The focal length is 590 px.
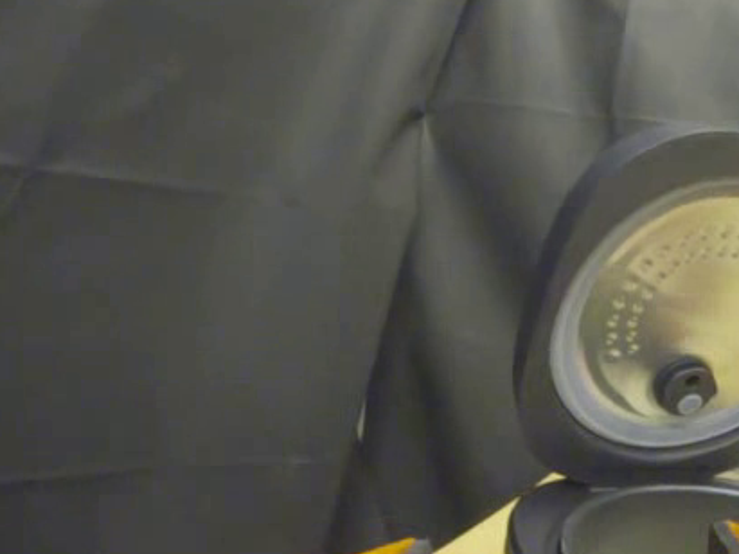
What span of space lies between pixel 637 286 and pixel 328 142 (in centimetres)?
59.5

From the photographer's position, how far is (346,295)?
0.885 m

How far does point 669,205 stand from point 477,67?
757 millimetres

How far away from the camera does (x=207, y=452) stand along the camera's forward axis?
72.8 cm

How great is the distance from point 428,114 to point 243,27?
0.408 m

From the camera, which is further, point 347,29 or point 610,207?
point 347,29

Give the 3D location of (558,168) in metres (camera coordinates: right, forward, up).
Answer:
(0.298, 0.870, 0.201)

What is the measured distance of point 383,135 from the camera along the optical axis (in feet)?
2.958

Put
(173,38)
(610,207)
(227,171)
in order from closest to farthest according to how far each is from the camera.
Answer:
(610,207) < (173,38) < (227,171)

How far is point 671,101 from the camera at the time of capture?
0.793 meters

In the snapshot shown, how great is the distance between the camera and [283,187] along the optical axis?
0.785 metres

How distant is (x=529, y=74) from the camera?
899mm

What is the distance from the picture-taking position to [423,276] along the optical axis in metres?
0.985

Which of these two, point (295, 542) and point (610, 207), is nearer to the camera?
point (610, 207)

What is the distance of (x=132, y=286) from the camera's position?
0.648 m

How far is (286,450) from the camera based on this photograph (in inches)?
32.28

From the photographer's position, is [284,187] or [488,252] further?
[488,252]

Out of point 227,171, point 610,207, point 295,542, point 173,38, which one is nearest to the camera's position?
point 610,207

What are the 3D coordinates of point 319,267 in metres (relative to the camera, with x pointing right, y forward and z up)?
(-0.075, 0.845, 0.016)

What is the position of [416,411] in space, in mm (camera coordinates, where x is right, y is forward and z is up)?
(76, 1028, -277)

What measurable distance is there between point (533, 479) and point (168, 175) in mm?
766

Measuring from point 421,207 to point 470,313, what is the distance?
0.224 metres

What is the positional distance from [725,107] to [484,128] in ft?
1.341
